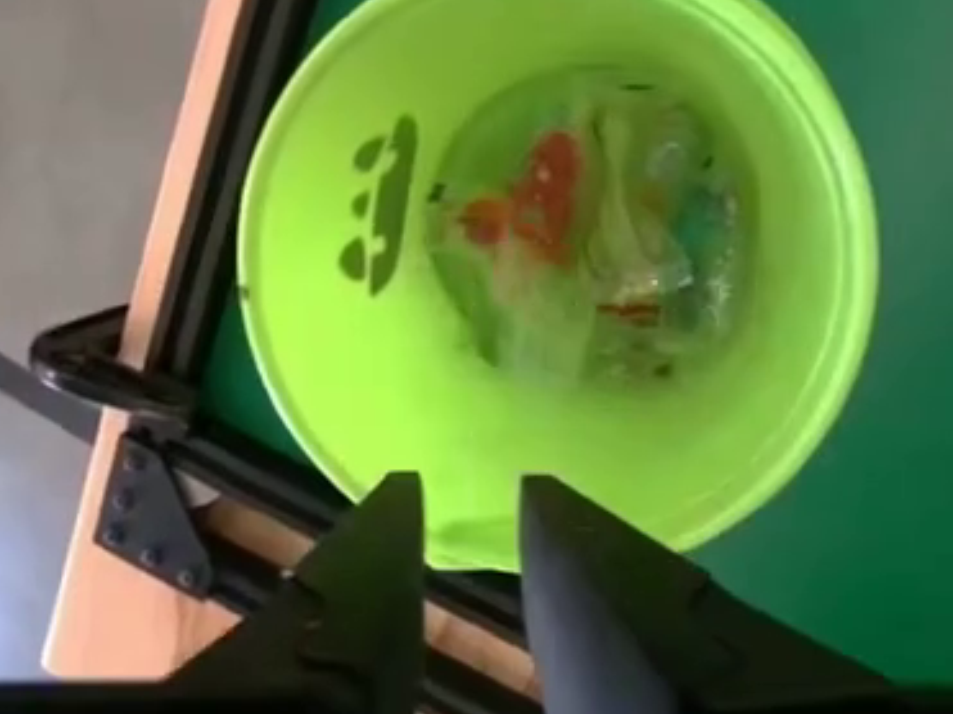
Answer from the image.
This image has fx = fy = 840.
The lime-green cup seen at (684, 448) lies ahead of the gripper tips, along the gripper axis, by 0.111 m.
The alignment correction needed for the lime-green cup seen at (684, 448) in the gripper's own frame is 0.068 m to the right and 0.044 m down.
